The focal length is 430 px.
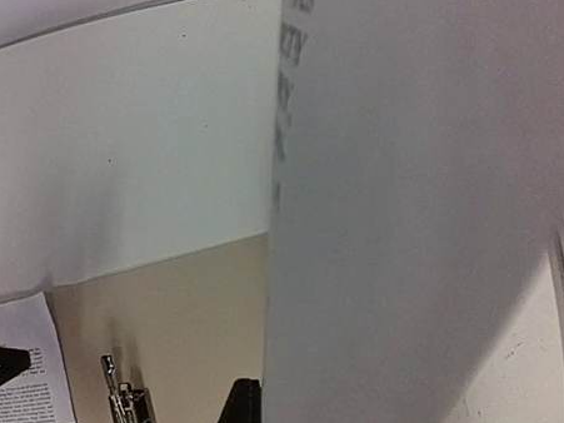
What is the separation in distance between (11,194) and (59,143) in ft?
0.26

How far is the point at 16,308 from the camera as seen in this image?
1.194 feet

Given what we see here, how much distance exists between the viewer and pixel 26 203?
0.40 metres

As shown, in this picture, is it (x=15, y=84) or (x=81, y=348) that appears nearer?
(x=81, y=348)

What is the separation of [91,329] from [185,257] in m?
0.11

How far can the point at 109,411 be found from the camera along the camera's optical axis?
0.33 metres

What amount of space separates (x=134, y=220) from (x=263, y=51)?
0.21m

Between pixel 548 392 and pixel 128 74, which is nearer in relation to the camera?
pixel 548 392

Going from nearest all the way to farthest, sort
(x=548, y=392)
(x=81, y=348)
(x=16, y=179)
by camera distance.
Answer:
(x=548, y=392)
(x=81, y=348)
(x=16, y=179)

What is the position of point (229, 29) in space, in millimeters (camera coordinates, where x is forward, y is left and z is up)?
(438, 57, 198)

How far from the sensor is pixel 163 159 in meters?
0.40

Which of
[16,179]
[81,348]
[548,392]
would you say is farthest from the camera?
[16,179]

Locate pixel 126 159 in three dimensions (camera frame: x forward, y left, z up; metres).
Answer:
(0.402, 0.153, 0.050)

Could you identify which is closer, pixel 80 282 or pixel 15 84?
pixel 80 282

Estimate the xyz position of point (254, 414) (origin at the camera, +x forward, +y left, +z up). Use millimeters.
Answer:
(80, 5, -41)

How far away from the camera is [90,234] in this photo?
38.1cm

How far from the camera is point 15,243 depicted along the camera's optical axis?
38.8 centimetres

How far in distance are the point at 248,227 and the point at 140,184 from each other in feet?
0.38

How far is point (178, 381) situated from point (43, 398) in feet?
0.46

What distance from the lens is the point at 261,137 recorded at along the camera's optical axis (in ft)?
1.29

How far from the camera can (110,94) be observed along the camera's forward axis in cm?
43.0

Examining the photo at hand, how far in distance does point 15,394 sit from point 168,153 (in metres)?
0.28

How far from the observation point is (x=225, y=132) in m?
0.40
